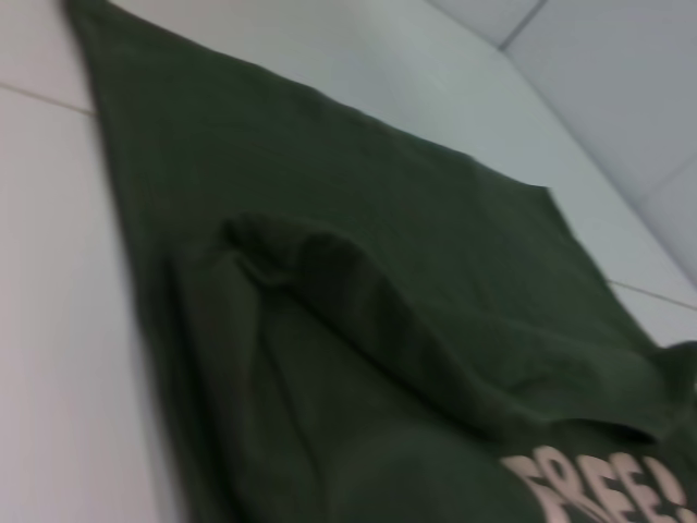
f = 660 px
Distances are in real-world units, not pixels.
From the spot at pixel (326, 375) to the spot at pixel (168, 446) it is 3.3 inches.
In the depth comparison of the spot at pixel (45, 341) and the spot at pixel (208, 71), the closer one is the spot at pixel (45, 341).
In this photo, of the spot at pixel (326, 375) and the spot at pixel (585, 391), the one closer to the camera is the spot at pixel (326, 375).
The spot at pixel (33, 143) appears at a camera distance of 11.2 inches.
